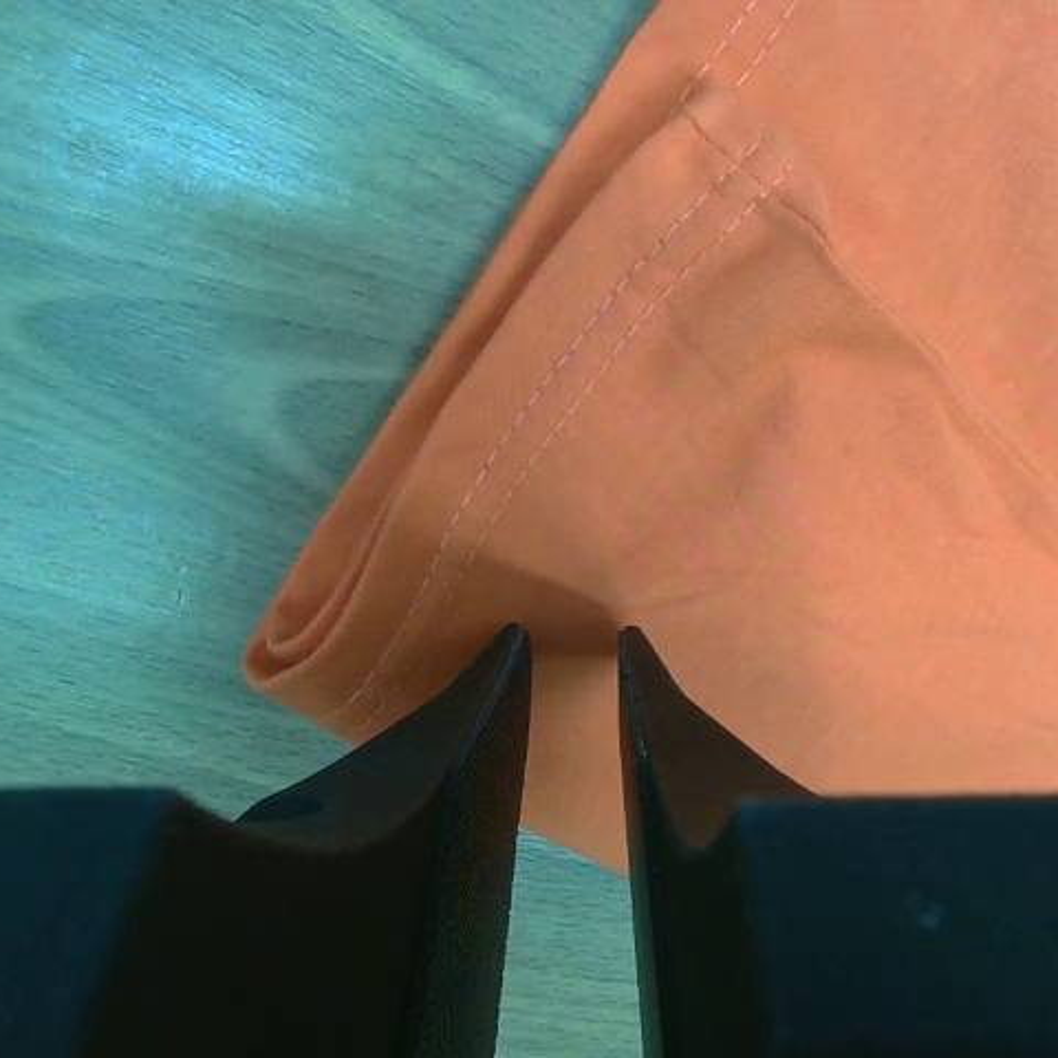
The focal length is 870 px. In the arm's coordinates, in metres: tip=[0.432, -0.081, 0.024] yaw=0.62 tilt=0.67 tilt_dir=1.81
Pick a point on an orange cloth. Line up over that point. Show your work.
Orange cloth: at (871, 373)
Where the gripper would land: (561, 637)
Gap right in the image ≈ 0.056 m
Gap up in the image ≈ 0.045 m
Image right, in the arm's axes = (cos(yaw), sin(yaw)) = (cos(0.62), sin(0.62)) = (0.814, 0.581)
Image up, in the arm's axes = (-sin(yaw), cos(yaw)) = (-0.581, 0.814)
Move = gap right × image right + gap up × image up = 0.056 × (0.814, 0.581) + 0.045 × (-0.581, 0.814) = (0.019, 0.069) m
Goal = tip + move = (0.432, -0.081) + (0.019, 0.069) = (0.451, -0.012) m
Distance to move = √(0.019² + 0.069²) = 0.072 m
Already lined up (within 0.02 m)? 0.072 ≥ 0.02, so no
